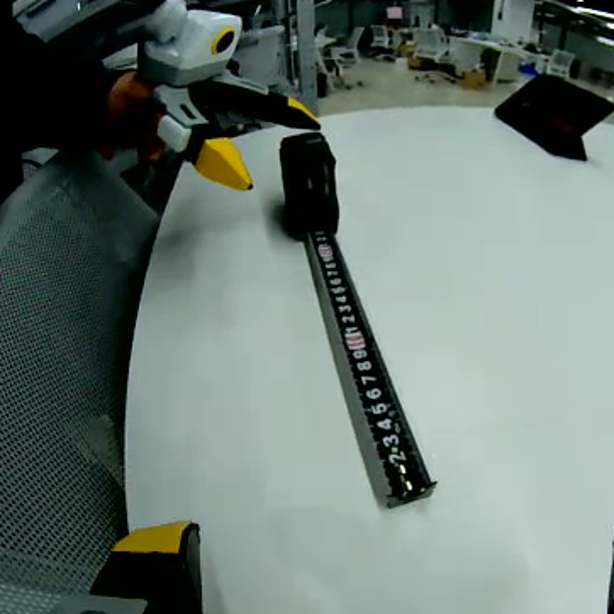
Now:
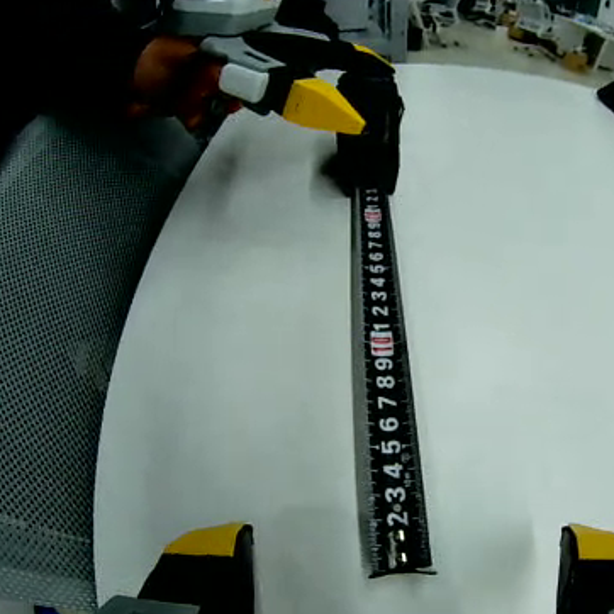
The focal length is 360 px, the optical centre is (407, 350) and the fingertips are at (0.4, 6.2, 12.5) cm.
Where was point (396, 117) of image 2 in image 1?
[331, 170]
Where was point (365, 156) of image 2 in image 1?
[308, 206]
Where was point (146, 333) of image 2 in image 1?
[150, 377]
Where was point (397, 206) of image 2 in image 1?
[342, 243]
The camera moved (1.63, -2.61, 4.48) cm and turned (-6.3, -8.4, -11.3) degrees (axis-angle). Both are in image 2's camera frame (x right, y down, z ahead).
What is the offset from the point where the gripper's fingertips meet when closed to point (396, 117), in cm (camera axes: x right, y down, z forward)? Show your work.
In image 1: (331, 170)
Lens distortion: too large to triangulate
Estimated depth ≈ 22.8 cm
Right of the camera ≈ -0.8 cm
Down from the camera ≈ -17.3 cm
Offset = (right, down, depth) − fingertips = (-0.8, -17.3, 22.8) − (0.4, 6.2, 12.5) = (-1.2, -23.5, 10.3) cm
Would closing now pinch that exact spot? no
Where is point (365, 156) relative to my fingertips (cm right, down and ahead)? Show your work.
In image 1: (308, 206)
Lens distortion: large, but it has little effect on this depth
Without the rotation = (308, 206) rotated by (6.3, 8.4, 11.3) degrees = (394, 150)
Disparity in x = 394 − 365 = 29 px
Pixels from centre = 394 − 407 = -13 px
Depth = (focal length × move right − pixels from centre × move ahead) / disparity = (360 × 1.63 − (-13) × 4.48) / 29 = (586.8 − (-58.24)) / 29 = 645.04 / 29 = 22.2 cm
Right of the camera ≈ -2.9 cm
Down from the camera ≈ -13.4 cm
Offset = (right, down, depth) − fingertips = (-2.9, -13.4, 22.2) − (0.4, 6.2, 12.5) = (-3.3, -19.6, 9.7) cm
Would closing now pinch that exact spot? no
